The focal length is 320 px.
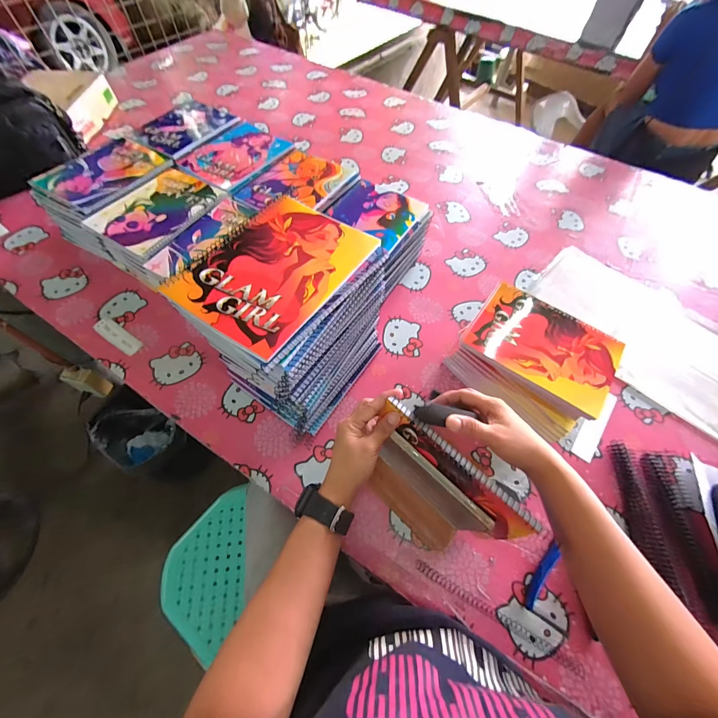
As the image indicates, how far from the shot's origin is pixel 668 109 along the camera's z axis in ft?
3.91

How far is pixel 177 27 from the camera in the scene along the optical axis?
123.5 centimetres

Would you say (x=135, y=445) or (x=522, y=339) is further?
(x=135, y=445)

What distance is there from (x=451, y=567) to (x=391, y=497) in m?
0.11

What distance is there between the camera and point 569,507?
0.997 feet

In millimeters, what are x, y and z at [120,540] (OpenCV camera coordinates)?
(-880, 669, 1163)

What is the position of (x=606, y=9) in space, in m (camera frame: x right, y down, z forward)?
(0.990, -1.401, 1.266)

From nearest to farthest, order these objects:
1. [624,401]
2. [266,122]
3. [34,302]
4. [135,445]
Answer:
1. [624,401]
2. [34,302]
3. [266,122]
4. [135,445]

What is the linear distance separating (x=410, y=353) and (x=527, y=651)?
0.42m

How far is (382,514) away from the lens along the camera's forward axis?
447 millimetres

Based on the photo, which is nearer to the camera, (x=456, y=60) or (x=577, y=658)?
(x=577, y=658)

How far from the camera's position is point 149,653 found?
1.09 m

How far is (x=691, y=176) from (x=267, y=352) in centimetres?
174.3

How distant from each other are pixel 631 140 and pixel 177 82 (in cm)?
170.9

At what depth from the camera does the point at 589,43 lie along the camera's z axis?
135.8 centimetres

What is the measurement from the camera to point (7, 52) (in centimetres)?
108.5

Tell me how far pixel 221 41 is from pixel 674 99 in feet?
5.73

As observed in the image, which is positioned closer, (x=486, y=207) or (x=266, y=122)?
(x=486, y=207)

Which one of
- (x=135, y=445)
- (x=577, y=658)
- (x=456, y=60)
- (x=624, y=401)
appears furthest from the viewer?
(x=456, y=60)

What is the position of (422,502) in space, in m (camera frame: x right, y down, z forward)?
(0.090, 0.204, 0.449)

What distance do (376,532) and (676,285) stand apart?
31.71 inches

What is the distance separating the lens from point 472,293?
2.129 feet

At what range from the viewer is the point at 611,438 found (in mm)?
494
